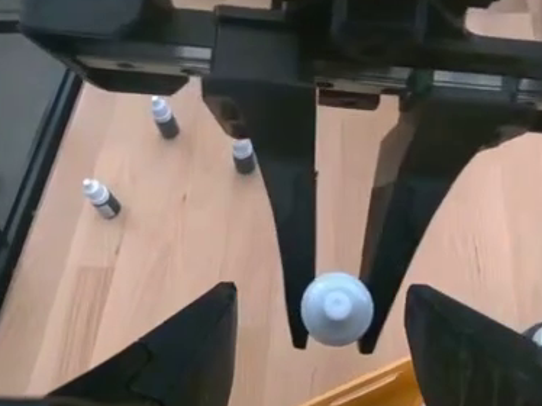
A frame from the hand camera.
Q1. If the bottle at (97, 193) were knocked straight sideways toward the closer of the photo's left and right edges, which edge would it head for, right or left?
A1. left

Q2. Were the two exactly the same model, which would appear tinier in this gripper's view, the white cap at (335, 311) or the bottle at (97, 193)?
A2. the bottle

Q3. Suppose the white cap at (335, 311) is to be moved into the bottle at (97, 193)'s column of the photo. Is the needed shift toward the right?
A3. no

